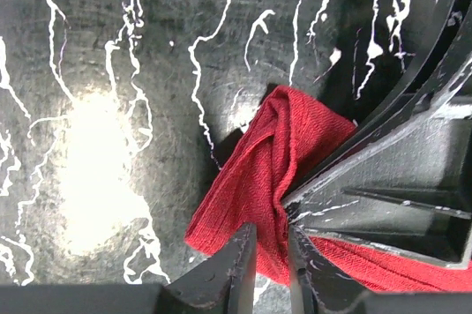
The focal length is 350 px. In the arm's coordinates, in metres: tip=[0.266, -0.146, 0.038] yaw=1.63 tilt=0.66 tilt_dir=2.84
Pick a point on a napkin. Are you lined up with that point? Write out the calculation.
Napkin: at (259, 172)
Where the gripper would land if it went straight down: (259, 212)
Offset right in the image ≈ -0.004 m
Offset up in the image ≈ 0.024 m
Image right, in the arm's axes = (cos(yaw), sin(yaw)) = (cos(1.63), sin(1.63)) = (-0.059, 0.998)
Image up, in the arm's axes = (-sin(yaw), cos(yaw)) = (-0.998, -0.059)
Move = offset right × image right + offset up × image up = -0.004 × (-0.059, 0.998) + 0.024 × (-0.998, -0.059) = (-0.024, -0.005) m
Target = tip + move = (0.266, -0.146) + (-0.024, -0.005) = (0.242, -0.151) m
Distance to move = √((-0.024)² + (-0.005)²) = 0.025 m
Lined up (within 0.02 m)? 0.025 ≥ 0.02, so no
